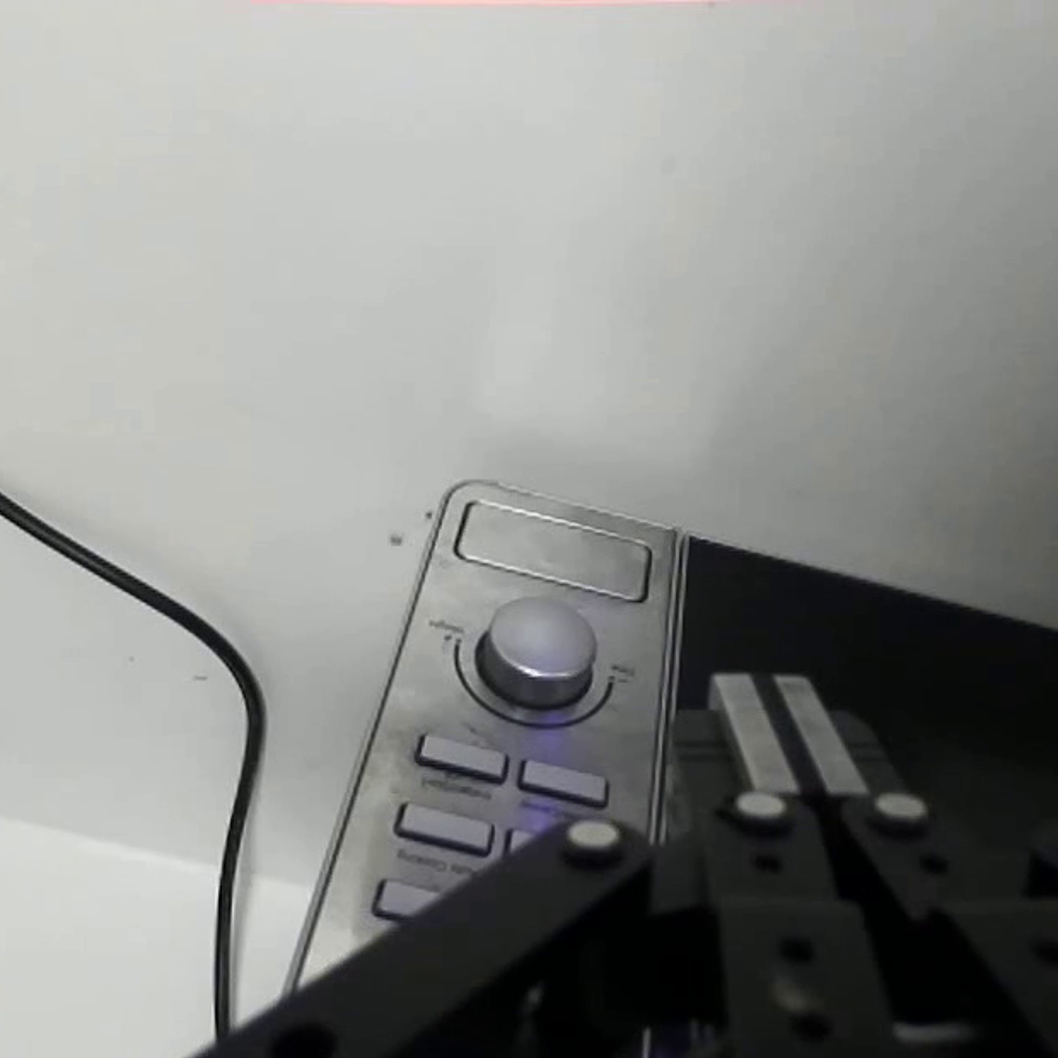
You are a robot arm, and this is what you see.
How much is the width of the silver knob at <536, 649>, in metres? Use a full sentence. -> In reality, the silver knob at <536, 649> is 0.032 m wide.
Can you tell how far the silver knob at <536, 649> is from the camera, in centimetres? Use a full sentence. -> The camera is separated from the silver knob at <536, 649> by 31.6 cm.
